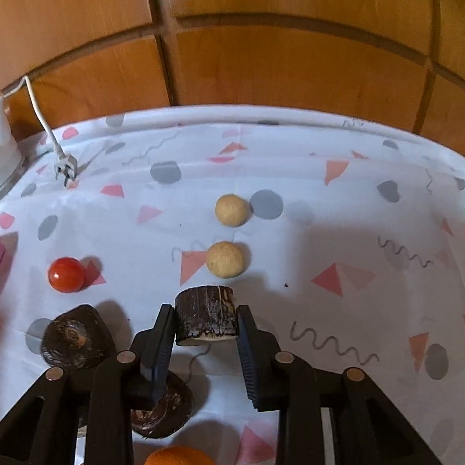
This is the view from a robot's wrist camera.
- width of the tan round fruit near (232, 209) in scene: 1.1 in
- lens-to-red tomato distance: 6.2 in
- depth to the tan round fruit near (232, 209): 7.4 in
- the patterned cloth camera depth: 6.7 in
